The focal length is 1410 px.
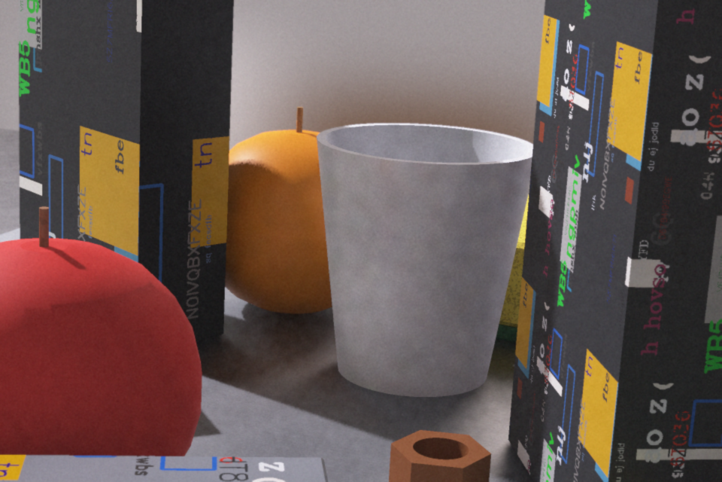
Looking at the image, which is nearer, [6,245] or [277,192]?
[6,245]

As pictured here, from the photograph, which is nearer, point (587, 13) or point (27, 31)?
point (587, 13)

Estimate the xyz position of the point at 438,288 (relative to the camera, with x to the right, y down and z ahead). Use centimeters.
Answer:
(2.6, 1.6, 47.8)

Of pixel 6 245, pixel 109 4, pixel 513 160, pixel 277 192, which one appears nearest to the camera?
pixel 6 245

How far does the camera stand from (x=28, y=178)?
22.43 inches

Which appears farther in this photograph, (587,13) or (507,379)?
(507,379)

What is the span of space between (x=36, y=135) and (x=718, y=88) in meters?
0.31

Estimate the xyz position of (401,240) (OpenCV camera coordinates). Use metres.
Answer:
(0.014, 0.000, 0.473)

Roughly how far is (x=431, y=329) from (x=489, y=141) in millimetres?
83

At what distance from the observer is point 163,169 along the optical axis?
0.51 m

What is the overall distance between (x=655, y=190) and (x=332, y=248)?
0.18m

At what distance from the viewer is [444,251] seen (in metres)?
0.47

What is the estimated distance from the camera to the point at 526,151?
19.83 inches

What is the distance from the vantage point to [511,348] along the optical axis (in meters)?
0.55

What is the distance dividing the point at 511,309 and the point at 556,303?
0.15 m

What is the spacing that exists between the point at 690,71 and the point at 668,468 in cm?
10.2

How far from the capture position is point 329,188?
487 millimetres

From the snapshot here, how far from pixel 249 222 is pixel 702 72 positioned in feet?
0.81

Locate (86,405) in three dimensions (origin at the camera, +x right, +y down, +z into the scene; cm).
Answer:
(-6.6, 3.9, 33.9)

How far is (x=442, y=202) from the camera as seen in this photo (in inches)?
18.38

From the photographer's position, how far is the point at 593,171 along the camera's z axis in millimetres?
375

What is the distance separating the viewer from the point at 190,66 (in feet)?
1.67

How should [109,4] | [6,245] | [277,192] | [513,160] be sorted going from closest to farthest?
[6,245]
[513,160]
[109,4]
[277,192]
